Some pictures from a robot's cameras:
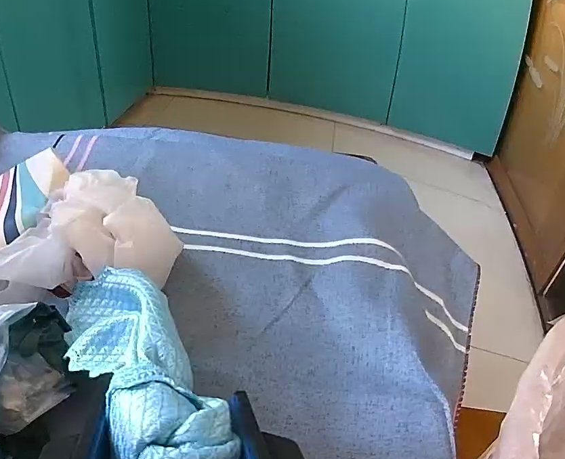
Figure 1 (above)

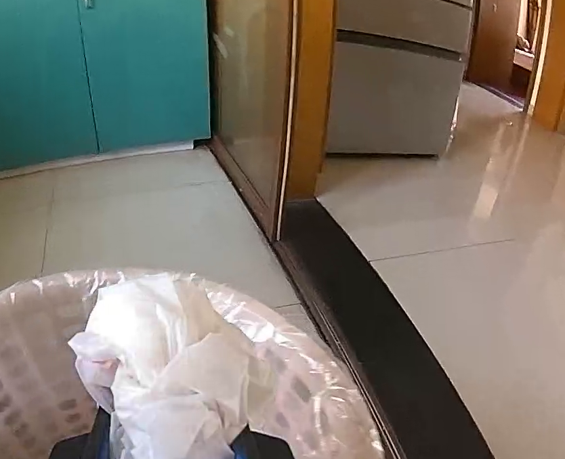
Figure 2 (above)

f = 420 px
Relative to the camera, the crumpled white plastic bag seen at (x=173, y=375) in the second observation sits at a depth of 3.8 in.
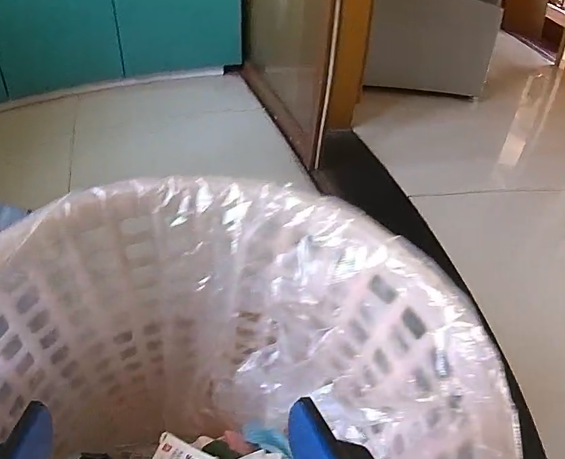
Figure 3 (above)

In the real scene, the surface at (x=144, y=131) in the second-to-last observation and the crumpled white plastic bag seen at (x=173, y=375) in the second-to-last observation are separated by 58.7 in, point to point.
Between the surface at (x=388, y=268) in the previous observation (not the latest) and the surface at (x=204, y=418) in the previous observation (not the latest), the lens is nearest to the surface at (x=204, y=418) in the previous observation (not the latest).
